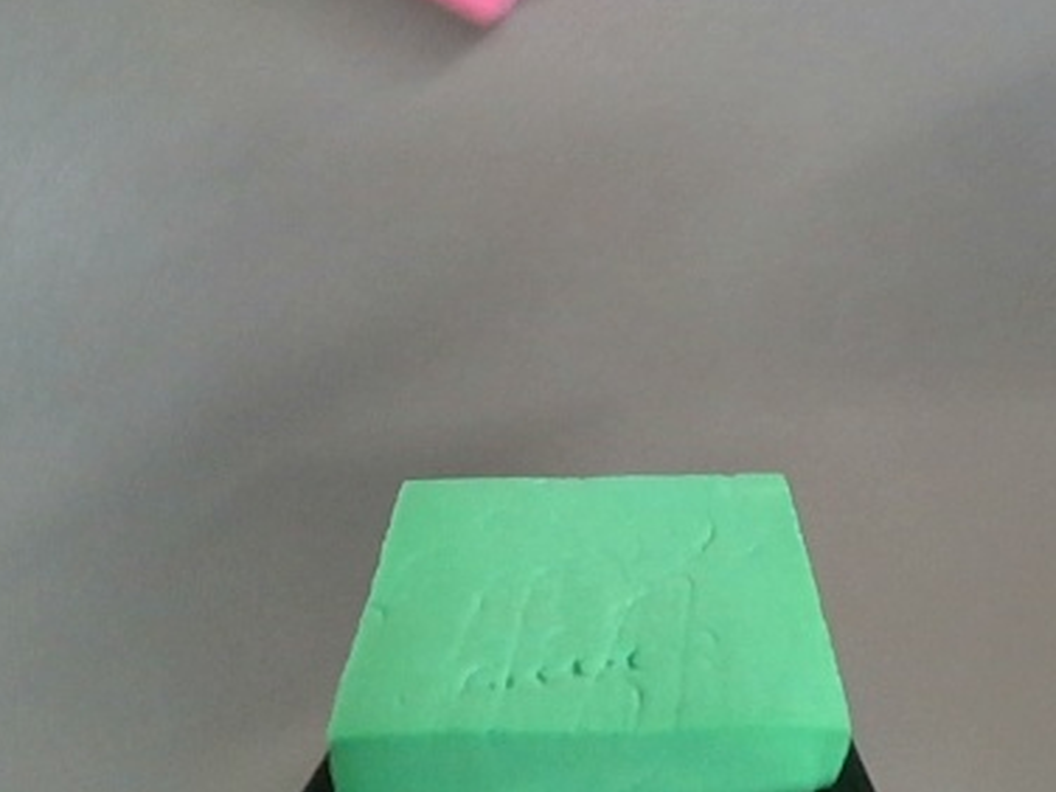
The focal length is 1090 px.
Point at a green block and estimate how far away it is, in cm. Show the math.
Pixel: (591, 723)
Edge pixels: (332, 747), (846, 747)
Size in the image = 846 - 332 = 514 px
Actual size ≈ 5.8 cm
Distance = focal length * actual size / size in the image = 1090 * 5.8 / 514 = 12.3 cm
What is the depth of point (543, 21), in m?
0.28
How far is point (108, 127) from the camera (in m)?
0.28
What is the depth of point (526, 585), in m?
0.14
